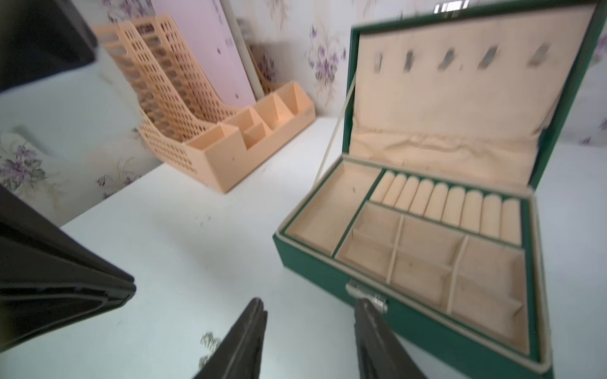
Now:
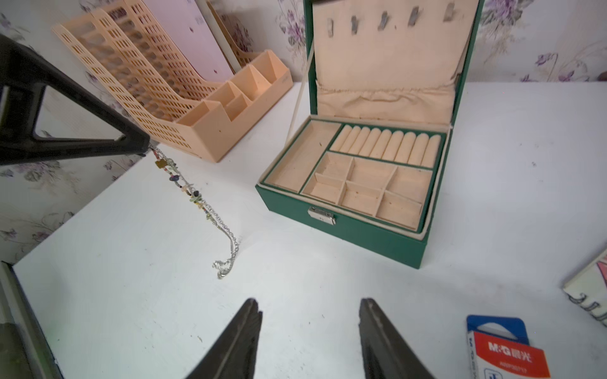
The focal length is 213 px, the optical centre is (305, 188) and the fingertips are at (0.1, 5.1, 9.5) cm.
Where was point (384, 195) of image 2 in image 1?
[457, 279]
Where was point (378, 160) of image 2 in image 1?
[438, 223]
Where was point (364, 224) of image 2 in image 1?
[439, 326]
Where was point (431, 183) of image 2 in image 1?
[529, 271]
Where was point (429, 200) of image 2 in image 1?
[536, 301]
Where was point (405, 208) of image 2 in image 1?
[488, 300]
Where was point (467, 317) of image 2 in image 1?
out of view
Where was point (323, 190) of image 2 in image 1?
[363, 254]
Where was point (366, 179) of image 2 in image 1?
[423, 248]
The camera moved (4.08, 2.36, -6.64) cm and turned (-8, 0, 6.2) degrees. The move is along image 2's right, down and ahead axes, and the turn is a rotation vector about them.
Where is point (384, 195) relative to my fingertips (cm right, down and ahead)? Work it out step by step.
In image 1: (457, 279)
Lens distortion: small
Without the rotation = (457, 279) rotated by (8, 0, -6.2) degrees = (458, 230)
Shift in x = 458 - 384 = 74 px
Pixels from centre = 458 - 305 = 153 px
Depth = (focal length × move right - pixels from centre × move ahead) / shift = (213 × 4.08 - 153 × (-6.64)) / 74 = (869.04 - (-1015.92)) / 74 = 1884.96 / 74 = 25.5 cm
Right of the camera = (x - centre x) × depth / focal length = (384 - 305) × 25.5 / 213 = 9.5 cm
Down from the camera = (y - centre y) × depth / focal length = (195 - 188) × 25.5 / 213 = 0.8 cm
From the fingertips = (right, down, depth) - fingertips = (9.5, 0.8, 25.5) - (0.1, 5.1, 9.5) = (9.4, -4.3, 16.0) cm
Would closing now pinch that exact spot? no
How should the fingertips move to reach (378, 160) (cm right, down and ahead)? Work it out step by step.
In image 1: (438, 223)
Lens distortion: small
Without the rotation = (438, 223) rotated by (8, 0, -6.2) degrees = (438, 179)
Shift in x = 438 - 378 = 60 px
Pixels from centre = 438 - 305 = 133 px
Depth = (focal length × move right - pixels from centre × move ahead) / shift = (213 × 4.08 - 133 × (-6.64)) / 60 = (869.04 - (-883.12)) / 60 = 1752.16 / 60 = 29.2 cm
Right of the camera ≈ 10.1 cm
Down from the camera ≈ -3.5 cm
From the fingertips = (right, down, depth) - fingertips = (10.1, -3.5, 29.2) - (0.1, 5.1, 9.5) = (10.0, -8.6, 19.7) cm
Would closing now pinch that exact spot? no
